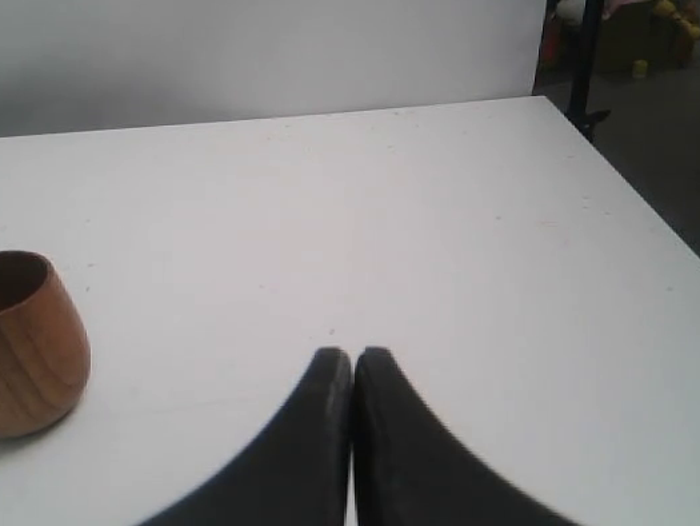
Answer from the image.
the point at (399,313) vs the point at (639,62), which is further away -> the point at (639,62)
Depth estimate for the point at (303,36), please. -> 26.3 in
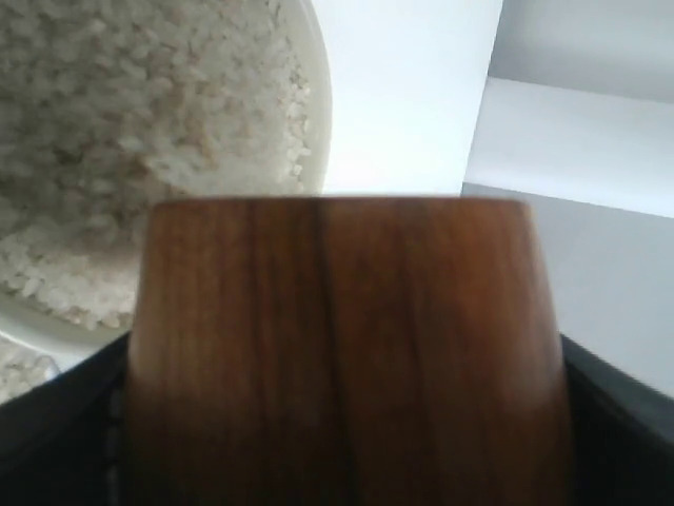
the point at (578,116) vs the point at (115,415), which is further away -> the point at (578,116)
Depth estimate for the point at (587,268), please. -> 15.8 in
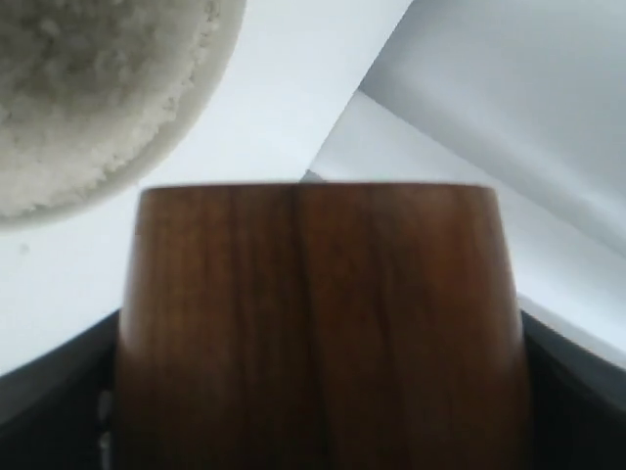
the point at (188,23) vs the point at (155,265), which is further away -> the point at (188,23)
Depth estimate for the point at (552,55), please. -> 15.3 in
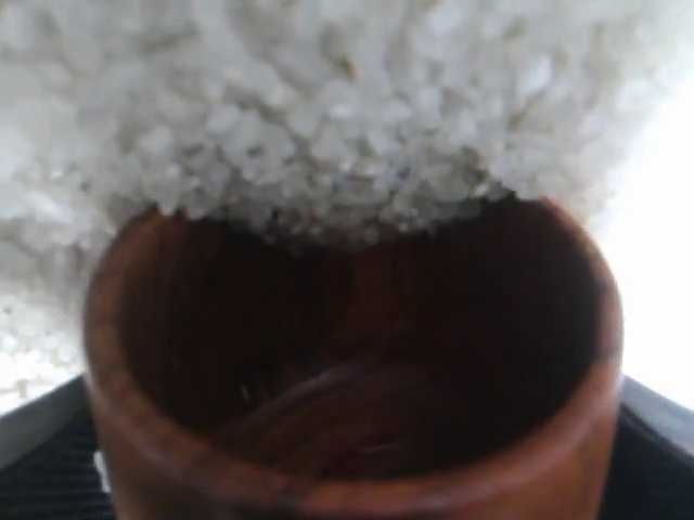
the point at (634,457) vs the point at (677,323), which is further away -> the point at (677,323)
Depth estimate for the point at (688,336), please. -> 10.8 in
